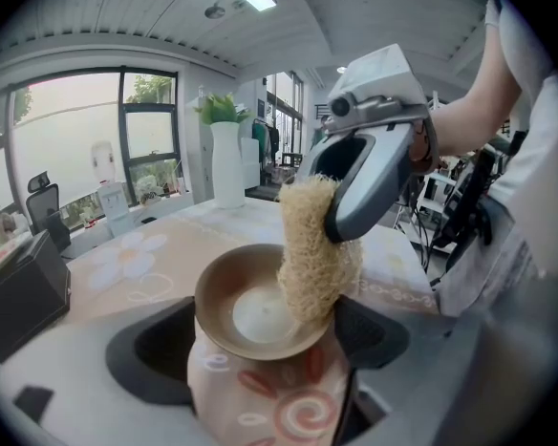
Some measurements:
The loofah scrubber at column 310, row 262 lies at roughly 9.1 cm from the camera.
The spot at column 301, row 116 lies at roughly 575.3 cm from the camera.
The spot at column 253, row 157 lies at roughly 276.9 cm from the camera.
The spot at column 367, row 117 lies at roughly 11.5 cm from the camera.
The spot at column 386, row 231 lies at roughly 30.7 cm from the camera.
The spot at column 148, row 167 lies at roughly 168.7 cm from the camera.
